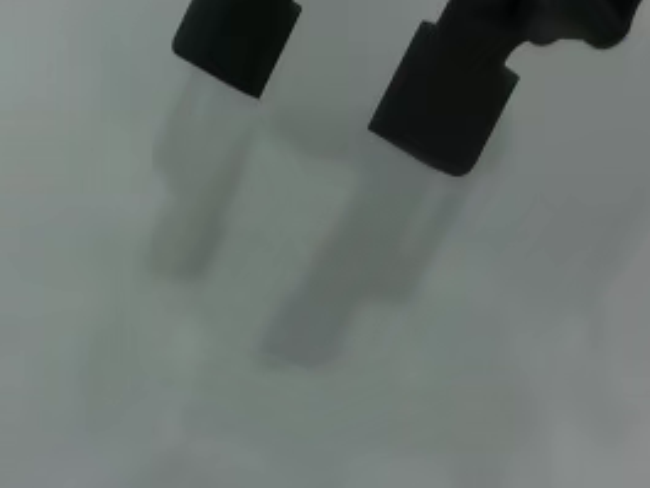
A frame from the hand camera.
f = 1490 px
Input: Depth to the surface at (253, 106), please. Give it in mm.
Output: 362 millimetres
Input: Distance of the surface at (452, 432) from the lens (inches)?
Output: 12.8 inches
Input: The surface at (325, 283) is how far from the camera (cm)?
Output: 34.3 centimetres
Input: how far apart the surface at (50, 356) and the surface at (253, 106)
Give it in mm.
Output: 78 millimetres
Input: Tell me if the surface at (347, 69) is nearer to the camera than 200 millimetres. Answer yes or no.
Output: No
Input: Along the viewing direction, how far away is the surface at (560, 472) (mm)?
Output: 319 millimetres
